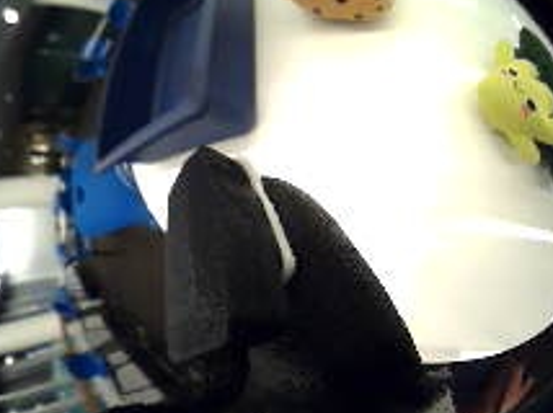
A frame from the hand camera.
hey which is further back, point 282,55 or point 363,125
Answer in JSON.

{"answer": "point 282,55"}

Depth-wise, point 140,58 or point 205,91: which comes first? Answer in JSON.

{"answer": "point 205,91"}

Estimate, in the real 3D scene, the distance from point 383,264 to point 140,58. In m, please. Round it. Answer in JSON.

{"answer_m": 0.45}

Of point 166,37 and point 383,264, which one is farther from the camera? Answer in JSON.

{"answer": "point 166,37"}

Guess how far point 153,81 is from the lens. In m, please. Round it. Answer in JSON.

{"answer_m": 0.27}

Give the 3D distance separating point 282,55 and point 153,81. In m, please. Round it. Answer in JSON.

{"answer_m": 0.24}

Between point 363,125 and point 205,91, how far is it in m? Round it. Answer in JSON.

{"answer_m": 0.13}

